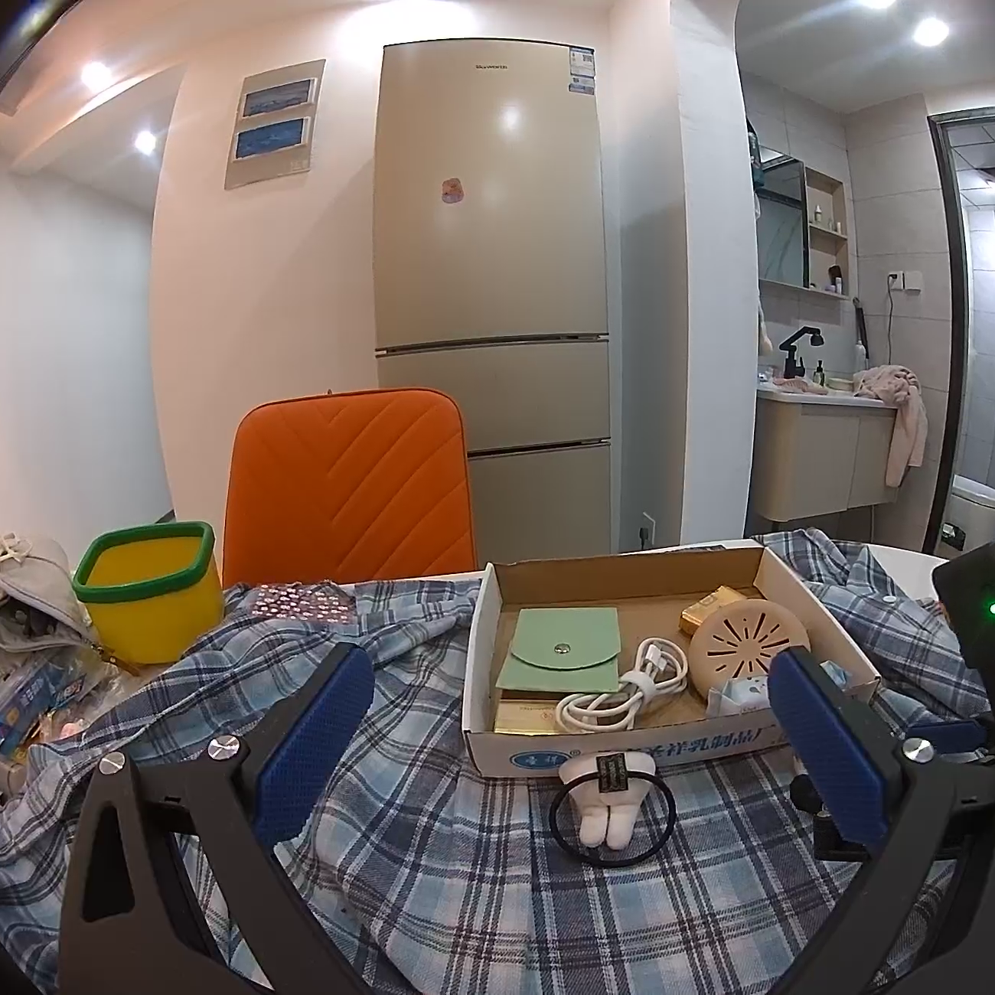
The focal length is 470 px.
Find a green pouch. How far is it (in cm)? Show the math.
Position in the image: (562, 650)
Endpoints: (508, 652), (619, 650)
Apparent span = √((619 − 508)² + (652 − 650)²) = 111 px
Actual span ≈ 6.9 cm
Depth = focal length × actual span / apparent span = 470 × 6.9 / 111 = 29.2 cm
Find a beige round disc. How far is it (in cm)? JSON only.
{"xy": [742, 637], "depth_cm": 28.9}
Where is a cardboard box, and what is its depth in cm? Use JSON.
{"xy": [647, 588], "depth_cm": 38.9}
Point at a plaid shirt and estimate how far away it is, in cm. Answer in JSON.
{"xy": [435, 872], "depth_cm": 16.3}
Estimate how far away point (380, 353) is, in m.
0.895
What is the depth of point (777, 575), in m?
0.360
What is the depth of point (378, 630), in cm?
34.5
